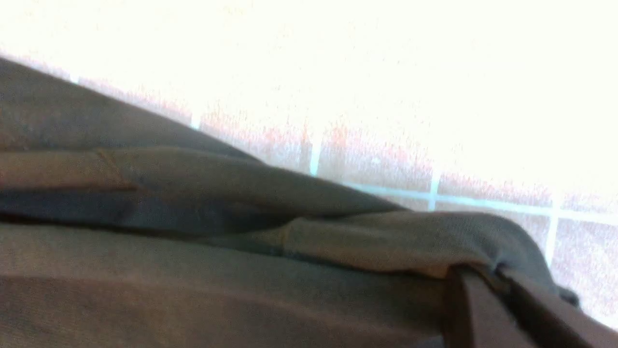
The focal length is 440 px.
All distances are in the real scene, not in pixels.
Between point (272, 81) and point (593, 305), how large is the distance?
15.2 centimetres

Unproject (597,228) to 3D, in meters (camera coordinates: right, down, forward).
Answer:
(0.108, 0.018, 0.170)

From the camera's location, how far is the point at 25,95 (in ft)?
0.537

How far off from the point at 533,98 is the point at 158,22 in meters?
0.146

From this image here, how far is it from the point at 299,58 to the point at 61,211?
0.107m

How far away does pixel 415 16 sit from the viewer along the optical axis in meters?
0.167

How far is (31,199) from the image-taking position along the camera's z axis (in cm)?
16.3

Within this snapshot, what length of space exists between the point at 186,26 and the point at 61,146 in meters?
0.064

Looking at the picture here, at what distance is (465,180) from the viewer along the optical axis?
168mm

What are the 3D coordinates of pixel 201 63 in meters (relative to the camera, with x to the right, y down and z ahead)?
(-0.044, -0.045, 0.167)

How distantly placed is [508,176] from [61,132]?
0.168 m

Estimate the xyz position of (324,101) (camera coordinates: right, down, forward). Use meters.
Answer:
(0.002, -0.031, 0.168)

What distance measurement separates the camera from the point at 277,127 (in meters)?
0.168

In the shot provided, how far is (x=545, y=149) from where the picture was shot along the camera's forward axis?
168mm

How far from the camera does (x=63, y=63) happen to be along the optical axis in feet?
0.547

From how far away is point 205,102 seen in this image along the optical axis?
16.8 centimetres

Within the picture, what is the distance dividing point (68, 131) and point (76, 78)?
0.021 metres

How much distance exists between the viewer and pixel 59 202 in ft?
0.538
